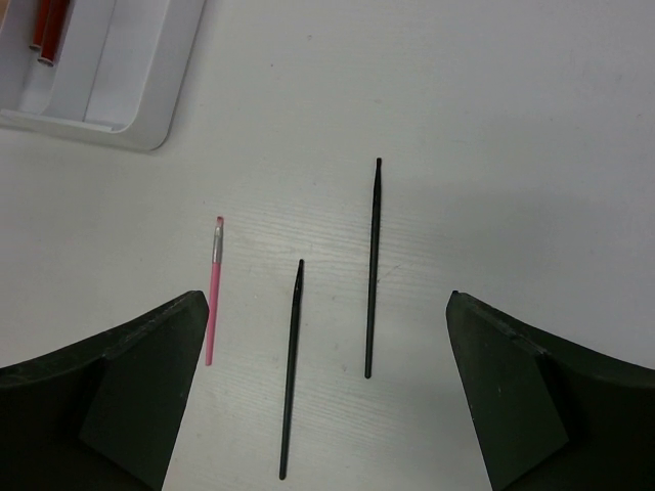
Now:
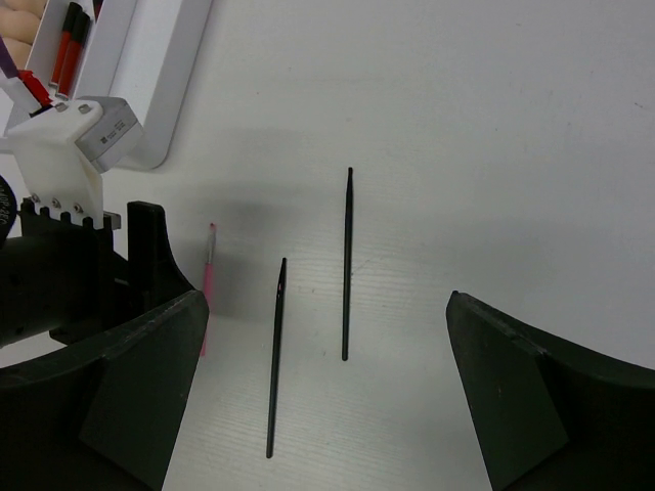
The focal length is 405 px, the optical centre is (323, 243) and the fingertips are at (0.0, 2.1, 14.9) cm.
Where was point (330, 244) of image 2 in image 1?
[354, 246]
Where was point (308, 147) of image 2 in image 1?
[330, 132]
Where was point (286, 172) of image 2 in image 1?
[304, 160]
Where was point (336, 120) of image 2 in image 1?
[363, 100]
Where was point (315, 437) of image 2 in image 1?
[333, 459]
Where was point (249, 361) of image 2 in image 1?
[261, 374]
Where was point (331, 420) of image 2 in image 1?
[350, 442]
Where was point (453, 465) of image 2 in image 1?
out of view
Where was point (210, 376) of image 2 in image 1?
[218, 388]
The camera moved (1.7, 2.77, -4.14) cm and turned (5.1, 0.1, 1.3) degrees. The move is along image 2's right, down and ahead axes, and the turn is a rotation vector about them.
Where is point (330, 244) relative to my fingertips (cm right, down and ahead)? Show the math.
Same point in image 1: (354, 246)
Lens distortion: small
With the camera's turn undone = (354, 246) rotated by (-5.1, -0.1, -1.3) degrees = (354, 281)
Disparity in y = 281 − 244 = 37 px
Pixels from centre = 281 − 243 = 38 px
Depth = (focal length × move down − pixels from centre × move ahead) / disparity = (405 × 2.77 − 38 × (-4.14)) / 37 = (1121.85 − (-157.32)) / 37 = 1279.17 / 37 = 34.6 cm
Right of the camera = (x − centre x) × depth / focal length = (330 − 323) × 34.6 / 405 = 0.6 cm
Down from the camera = (y − centre y) × depth / focal length = (244 − 243) × 34.6 / 405 = 0.1 cm
Offset = (right, down, depth) − fingertips = (0.6, 0.1, 34.6) − (0.0, 2.1, 14.9) = (0.6, -2.0, 19.7) cm
Is that point where the fingertips would close? no
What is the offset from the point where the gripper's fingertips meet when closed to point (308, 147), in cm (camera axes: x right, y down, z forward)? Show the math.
Same point in image 1: (330, 132)
Lens distortion: small
With the camera's turn undone = (330, 132) rotated by (-5.1, -0.1, -1.3) degrees = (327, 170)
Disparity in y = 170 − 147 = 23 px
Pixels from centre = 170 − 243 = -73 px
Depth = (focal length × move down − pixels from centre × move ahead) / disparity = (405 × 2.77 − (-73) × (-4.14)) / 23 = (1121.85 − 302.22) / 23 = 819.63 / 23 = 35.6 cm
Right of the camera = (x − centre x) × depth / focal length = (308 − 323) × 35.6 / 405 = -1.3 cm
Down from the camera = (y − centre y) × depth / focal length = (147 − 243) × 35.6 / 405 = -8.4 cm
Offset = (right, down, depth) − fingertips = (-1.3, -8.4, 35.6) − (0.0, 2.1, 14.9) = (-1.3, -10.5, 20.7) cm
Is that point where the fingertips would close? no
